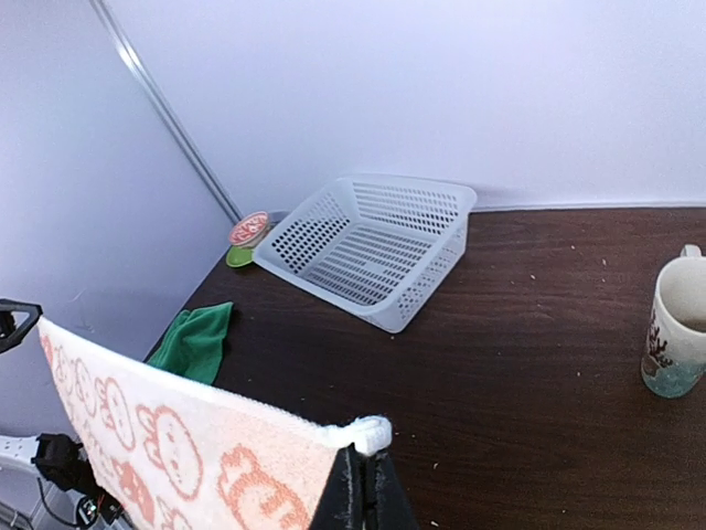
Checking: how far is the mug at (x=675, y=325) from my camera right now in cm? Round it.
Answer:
23 centimetres
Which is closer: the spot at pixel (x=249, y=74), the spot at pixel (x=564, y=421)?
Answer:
the spot at pixel (x=564, y=421)
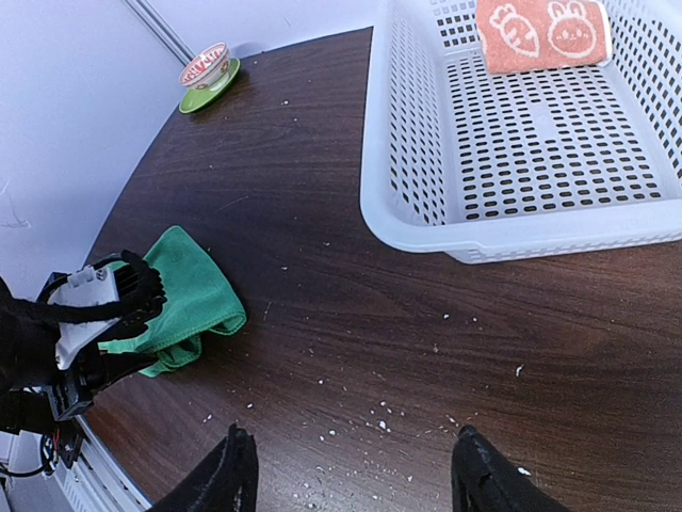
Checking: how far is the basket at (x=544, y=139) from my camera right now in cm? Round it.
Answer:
28 centimetres
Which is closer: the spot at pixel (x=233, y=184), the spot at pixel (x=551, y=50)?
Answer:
the spot at pixel (x=551, y=50)
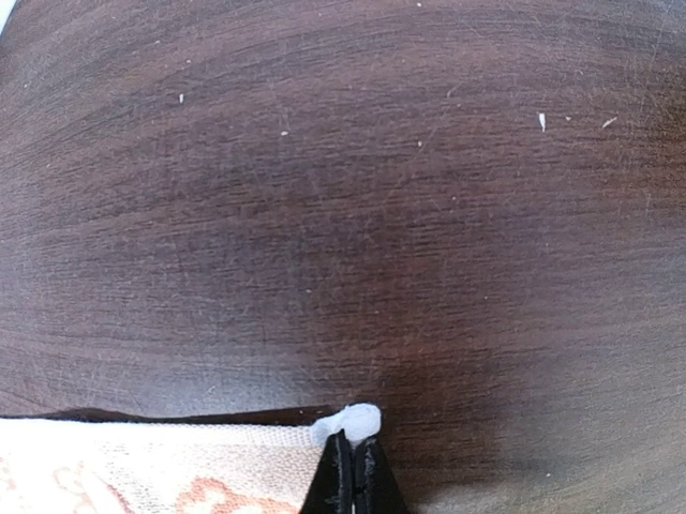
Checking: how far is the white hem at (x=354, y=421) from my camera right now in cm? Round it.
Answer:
9 centimetres
